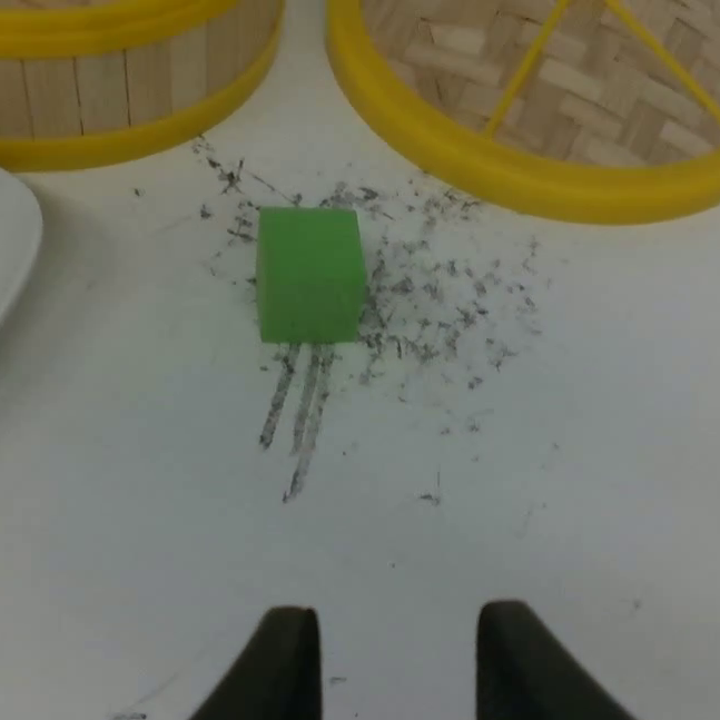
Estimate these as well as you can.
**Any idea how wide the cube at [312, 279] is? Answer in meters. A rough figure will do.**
I'd say 0.04 meters.

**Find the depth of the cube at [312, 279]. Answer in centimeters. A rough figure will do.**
That's 34 centimeters.

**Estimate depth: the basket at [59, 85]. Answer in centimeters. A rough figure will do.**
The basket at [59, 85] sits about 37 centimeters away.

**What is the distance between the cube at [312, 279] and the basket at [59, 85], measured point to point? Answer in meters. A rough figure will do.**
approx 0.12 meters

